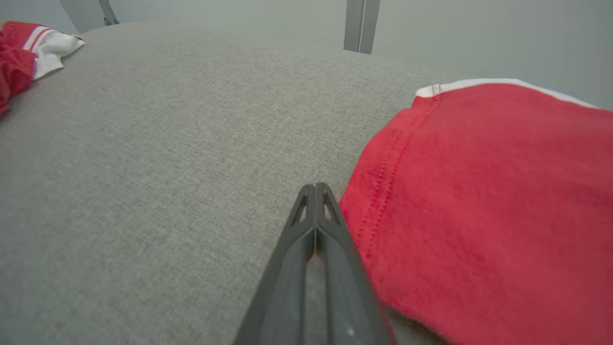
Tell me which of point <149, 242> and point <210, 161> sits nearer to the lens.
Point <149, 242>
Need depth of point <192, 133> from the camera.
17.2 centimetres
How far into the scene is point <91, 275>, counting from the camera?
11.0 centimetres
How far off is point <244, 263> from whoever took this picture?
11.1 centimetres
